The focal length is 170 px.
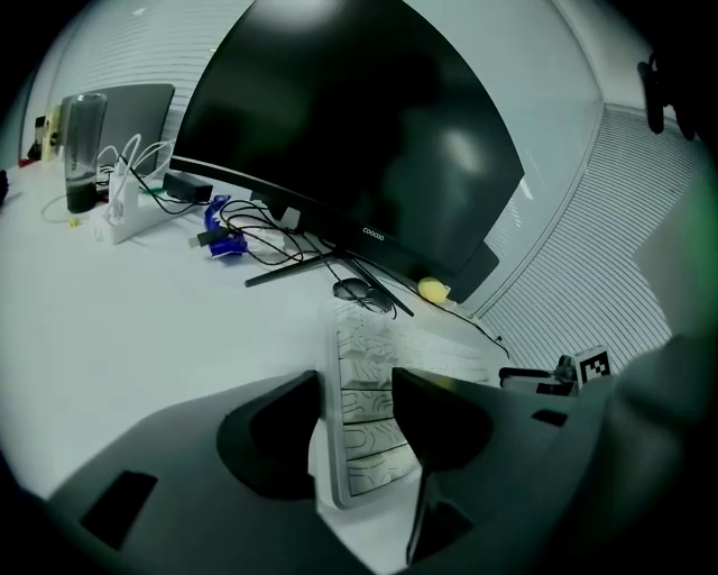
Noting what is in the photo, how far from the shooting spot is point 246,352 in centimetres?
14.5

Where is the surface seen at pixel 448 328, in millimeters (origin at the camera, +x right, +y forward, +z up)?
(263, 455, -123)

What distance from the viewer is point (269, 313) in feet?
0.632

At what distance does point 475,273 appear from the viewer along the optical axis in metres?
0.573

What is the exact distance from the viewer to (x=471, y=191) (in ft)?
0.938

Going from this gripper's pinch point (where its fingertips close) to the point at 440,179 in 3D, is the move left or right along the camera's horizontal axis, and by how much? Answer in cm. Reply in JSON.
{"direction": "right", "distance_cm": 13.6}

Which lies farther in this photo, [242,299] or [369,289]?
[369,289]

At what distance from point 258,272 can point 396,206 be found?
24.0 centimetres

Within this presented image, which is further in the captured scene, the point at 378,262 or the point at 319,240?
the point at 378,262

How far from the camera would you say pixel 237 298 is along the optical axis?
0.590 feet

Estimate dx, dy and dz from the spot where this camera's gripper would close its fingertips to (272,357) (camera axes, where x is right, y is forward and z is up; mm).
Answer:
(-98, 47, -21)

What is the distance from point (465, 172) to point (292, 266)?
1.182 ft

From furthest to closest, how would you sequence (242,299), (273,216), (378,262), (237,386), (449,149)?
1. (378,262)
2. (273,216)
3. (449,149)
4. (242,299)
5. (237,386)

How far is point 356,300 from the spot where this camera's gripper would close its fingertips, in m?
0.160

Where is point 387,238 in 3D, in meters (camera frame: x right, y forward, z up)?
(0.052, 0.295, 0.086)

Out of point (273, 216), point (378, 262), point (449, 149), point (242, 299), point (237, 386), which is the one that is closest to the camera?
point (237, 386)

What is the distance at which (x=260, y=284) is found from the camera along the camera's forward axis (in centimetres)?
21.4

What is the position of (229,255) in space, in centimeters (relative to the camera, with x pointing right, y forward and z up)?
(-19.3, 21.5, 4.6)

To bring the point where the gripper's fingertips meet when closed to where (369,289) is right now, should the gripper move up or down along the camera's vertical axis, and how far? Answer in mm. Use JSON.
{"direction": "up", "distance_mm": 49}

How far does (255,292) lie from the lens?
201 mm

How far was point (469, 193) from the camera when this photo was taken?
0.289 meters

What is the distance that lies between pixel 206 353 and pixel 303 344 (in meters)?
0.103

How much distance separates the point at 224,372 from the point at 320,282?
19.4 centimetres

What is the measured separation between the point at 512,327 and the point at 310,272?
892 millimetres

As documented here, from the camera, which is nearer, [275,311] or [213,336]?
[213,336]

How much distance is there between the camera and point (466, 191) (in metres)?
0.282

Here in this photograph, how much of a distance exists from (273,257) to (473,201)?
0.415 m
